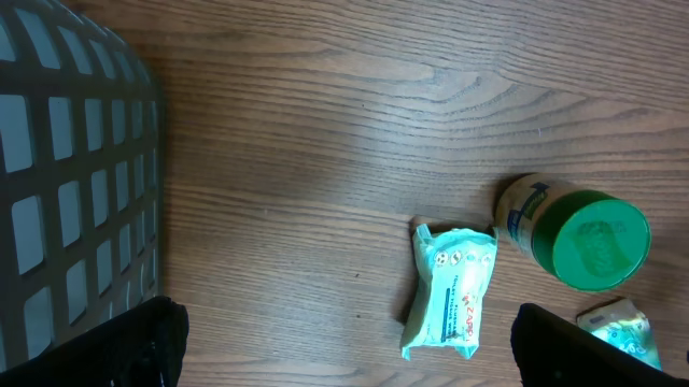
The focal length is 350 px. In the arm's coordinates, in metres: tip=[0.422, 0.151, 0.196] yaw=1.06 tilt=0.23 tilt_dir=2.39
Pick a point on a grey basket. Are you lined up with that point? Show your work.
Grey basket: pixel (82, 135)
Where the gripper would land: (331, 178)
Offset right in the image ≈ -0.107 m
Offset up in the image ≈ 0.043 m
Image right, in the arm's axes = (cos(yaw), sin(yaw)) = (cos(1.06), sin(1.06)) = (0.489, 0.872)
Image up, in the arm's axes = (-sin(yaw), cos(yaw)) = (-0.872, 0.489)
Move = offset right * image right + offset up * image up = -0.107 * (0.489, 0.872) + 0.043 * (-0.872, 0.489) = (-0.090, -0.072) m
New position = tip + move = (0.422, 0.151) + (-0.090, -0.072) = (0.332, 0.079) m
Distance to move = sqrt((-0.090)^2 + (-0.072)^2) = 0.115 m
Lined up (within 0.02 m)? 0.115 >= 0.02, so no
